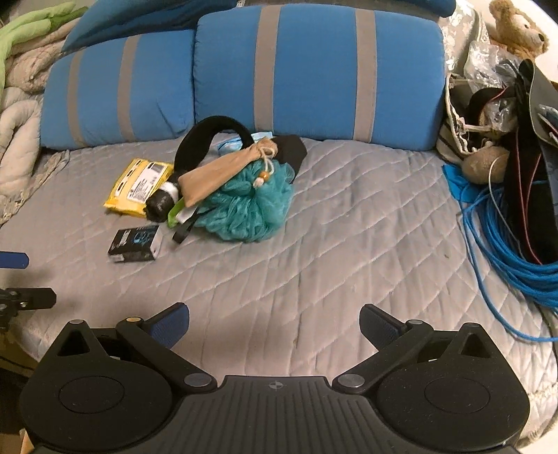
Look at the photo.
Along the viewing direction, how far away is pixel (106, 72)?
49.1 centimetres
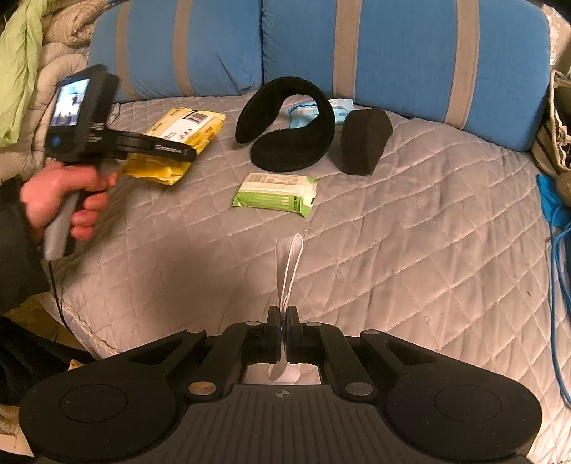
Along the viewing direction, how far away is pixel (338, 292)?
25.9 centimetres
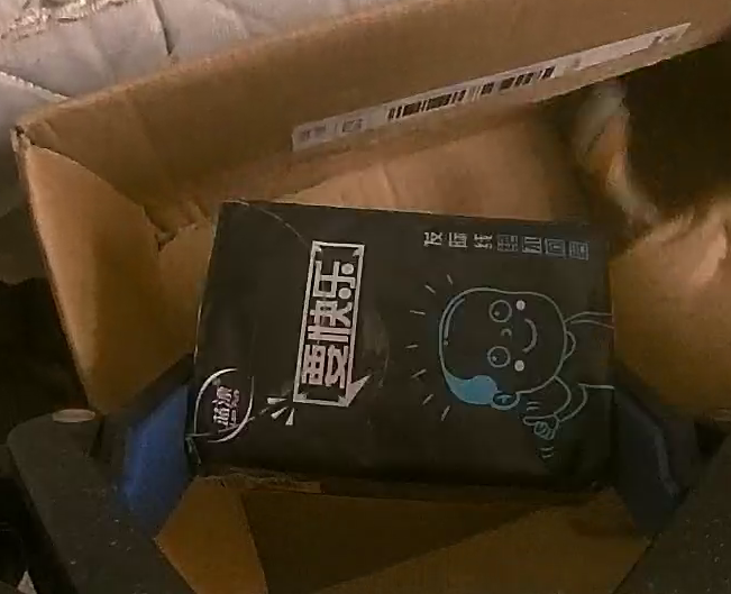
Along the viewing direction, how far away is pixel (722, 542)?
7.0 centimetres
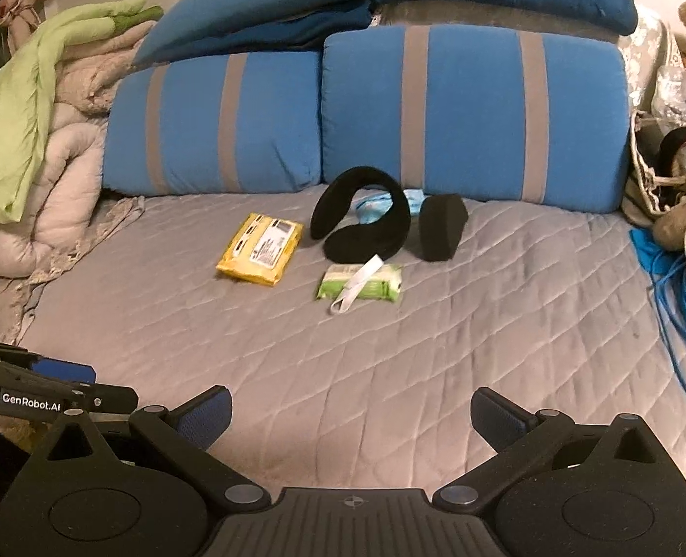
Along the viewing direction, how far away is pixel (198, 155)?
74.1 centimetres
